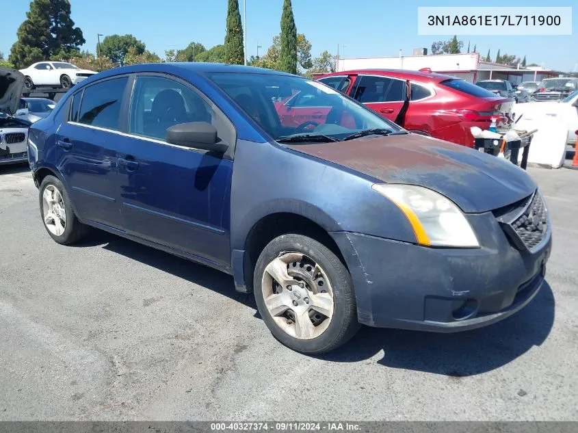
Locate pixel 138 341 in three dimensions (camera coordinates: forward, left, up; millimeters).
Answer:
(3184, 975, -811)

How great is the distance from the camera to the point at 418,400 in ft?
8.41

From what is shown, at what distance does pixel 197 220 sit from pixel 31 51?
6325cm

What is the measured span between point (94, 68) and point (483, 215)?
5265 cm

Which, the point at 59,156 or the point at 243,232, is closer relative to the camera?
the point at 243,232

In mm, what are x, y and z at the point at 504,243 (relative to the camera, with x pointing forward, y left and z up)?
(2561, -1123, -143)

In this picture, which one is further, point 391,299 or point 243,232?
point 243,232

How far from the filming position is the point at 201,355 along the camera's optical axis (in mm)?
3025

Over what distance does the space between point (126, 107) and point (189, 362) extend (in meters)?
2.15

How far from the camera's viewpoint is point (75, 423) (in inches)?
95.4

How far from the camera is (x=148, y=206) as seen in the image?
3.70m

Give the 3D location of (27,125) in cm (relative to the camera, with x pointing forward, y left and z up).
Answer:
(998, 531, 185)

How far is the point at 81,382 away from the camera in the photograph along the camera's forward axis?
2.75 m

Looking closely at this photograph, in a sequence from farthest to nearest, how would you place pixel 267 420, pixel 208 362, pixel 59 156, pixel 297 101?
pixel 59 156 → pixel 297 101 → pixel 208 362 → pixel 267 420

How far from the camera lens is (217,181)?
321 cm

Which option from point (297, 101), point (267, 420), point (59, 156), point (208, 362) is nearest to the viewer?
point (267, 420)

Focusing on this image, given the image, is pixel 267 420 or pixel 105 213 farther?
pixel 105 213

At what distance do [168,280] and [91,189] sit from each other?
103 centimetres

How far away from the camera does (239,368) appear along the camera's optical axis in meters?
2.88

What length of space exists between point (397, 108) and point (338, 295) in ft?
17.8

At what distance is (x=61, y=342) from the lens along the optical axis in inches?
125

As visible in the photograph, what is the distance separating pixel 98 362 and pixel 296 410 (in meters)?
1.26

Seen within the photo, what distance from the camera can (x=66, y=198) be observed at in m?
4.68
